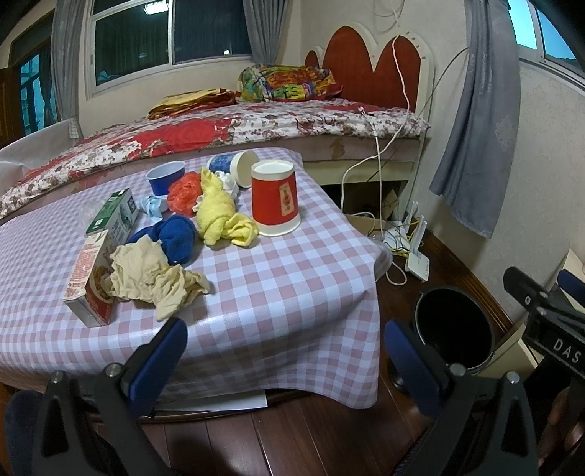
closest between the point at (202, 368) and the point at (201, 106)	point at (202, 368)
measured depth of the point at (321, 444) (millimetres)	395
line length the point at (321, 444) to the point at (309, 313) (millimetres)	451
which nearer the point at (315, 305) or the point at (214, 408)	point at (315, 305)
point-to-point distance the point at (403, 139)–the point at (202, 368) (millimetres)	998
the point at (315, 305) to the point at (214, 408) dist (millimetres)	393
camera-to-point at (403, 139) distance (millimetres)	832
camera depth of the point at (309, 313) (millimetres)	227
